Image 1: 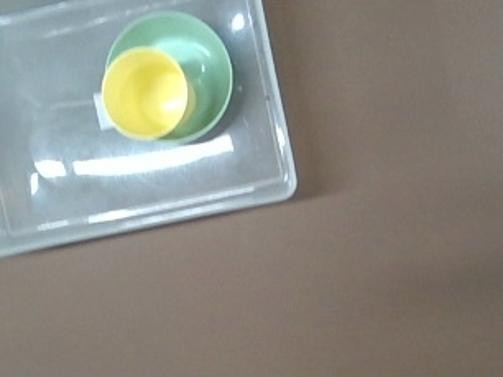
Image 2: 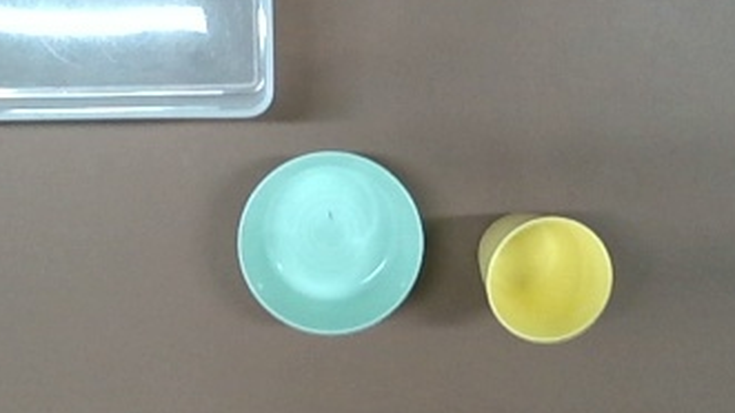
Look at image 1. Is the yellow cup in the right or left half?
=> left
